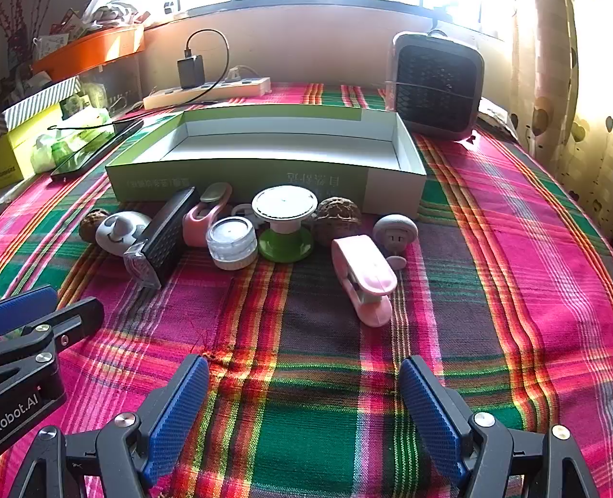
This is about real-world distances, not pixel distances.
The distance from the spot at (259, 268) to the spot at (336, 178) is 74 millimetres.
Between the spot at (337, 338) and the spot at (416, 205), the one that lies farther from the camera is the spot at (416, 205).
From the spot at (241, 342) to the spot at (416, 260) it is 110 millimetres.
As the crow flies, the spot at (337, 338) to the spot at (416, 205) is 108 millimetres.
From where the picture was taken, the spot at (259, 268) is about 161 millimetres away.
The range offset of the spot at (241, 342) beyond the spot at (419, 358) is 25 millimetres.
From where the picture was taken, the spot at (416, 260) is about 168 millimetres away.
